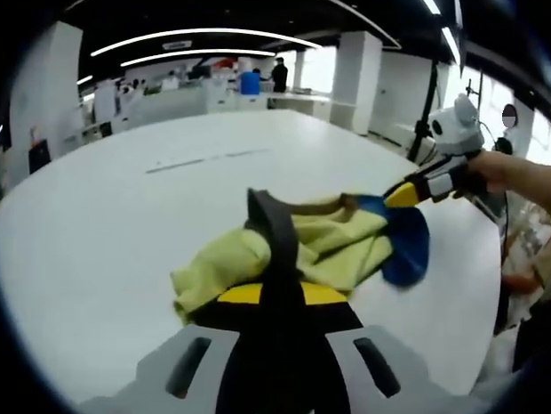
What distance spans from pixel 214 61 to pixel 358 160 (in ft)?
19.28

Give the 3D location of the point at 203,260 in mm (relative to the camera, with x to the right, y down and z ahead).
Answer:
(-54, 39, 128)

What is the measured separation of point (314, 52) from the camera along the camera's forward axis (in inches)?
152.64

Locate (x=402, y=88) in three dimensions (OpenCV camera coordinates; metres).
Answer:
(2.803, -2.634, 2.871)

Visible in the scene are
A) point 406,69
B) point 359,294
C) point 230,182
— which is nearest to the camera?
point 359,294

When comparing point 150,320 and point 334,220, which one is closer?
point 150,320

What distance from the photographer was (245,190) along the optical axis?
299mm

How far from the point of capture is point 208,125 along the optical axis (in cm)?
62.2

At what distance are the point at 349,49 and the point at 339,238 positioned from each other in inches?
179.35

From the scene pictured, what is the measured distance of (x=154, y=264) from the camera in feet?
0.55

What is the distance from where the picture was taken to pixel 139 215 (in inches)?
9.06

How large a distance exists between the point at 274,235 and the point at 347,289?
0.275 feet

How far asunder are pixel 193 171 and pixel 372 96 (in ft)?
14.58

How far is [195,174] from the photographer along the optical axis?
0.33m

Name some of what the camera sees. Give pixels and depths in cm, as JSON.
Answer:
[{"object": "white table", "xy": [166, 208], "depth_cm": 24.9}, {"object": "crumpled yellow-green garment", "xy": [326, 248], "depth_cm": 17.4}]

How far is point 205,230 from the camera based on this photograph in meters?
0.22

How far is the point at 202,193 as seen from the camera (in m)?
0.28

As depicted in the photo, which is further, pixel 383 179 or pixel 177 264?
pixel 383 179
